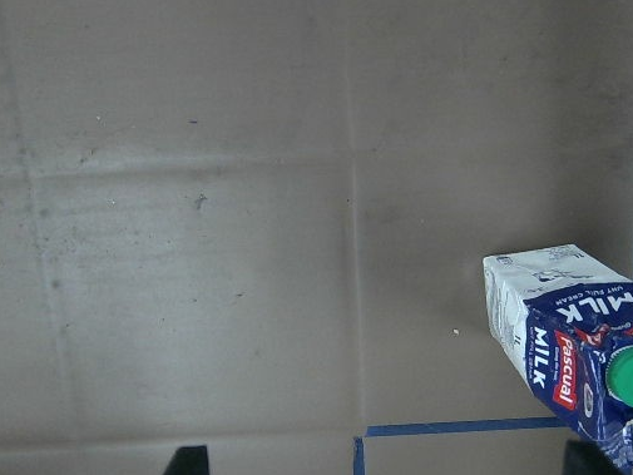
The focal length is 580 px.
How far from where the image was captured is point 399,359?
0.482 meters

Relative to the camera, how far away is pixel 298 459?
50.4cm

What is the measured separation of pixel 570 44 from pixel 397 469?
0.374 m

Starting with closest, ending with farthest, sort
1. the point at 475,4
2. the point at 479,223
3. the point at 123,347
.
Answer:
1. the point at 475,4
2. the point at 479,223
3. the point at 123,347

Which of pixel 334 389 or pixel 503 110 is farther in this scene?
pixel 334 389

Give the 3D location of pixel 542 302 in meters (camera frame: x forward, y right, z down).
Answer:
(0.350, 0.138, 0.040)

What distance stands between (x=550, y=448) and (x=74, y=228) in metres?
0.439

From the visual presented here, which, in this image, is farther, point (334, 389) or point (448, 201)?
point (334, 389)

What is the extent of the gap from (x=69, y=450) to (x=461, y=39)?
468 mm

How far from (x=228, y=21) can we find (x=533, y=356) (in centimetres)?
31.5

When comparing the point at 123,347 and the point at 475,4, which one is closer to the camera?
the point at 475,4

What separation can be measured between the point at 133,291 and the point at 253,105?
178 millimetres

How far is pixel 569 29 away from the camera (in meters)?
0.425

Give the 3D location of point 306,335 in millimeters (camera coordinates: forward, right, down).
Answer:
(480, -8, 81)

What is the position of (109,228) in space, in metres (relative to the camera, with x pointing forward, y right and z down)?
(0.467, -0.163, -0.007)

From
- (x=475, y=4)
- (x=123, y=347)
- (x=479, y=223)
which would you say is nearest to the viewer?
(x=475, y=4)

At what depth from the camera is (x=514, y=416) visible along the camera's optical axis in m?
0.490

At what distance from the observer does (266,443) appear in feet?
1.646

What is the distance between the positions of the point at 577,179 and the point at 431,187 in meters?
0.113

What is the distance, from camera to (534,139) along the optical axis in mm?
442

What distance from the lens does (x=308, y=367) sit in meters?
0.486

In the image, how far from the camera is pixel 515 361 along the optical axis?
15.39 inches

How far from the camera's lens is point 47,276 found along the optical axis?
47.6cm
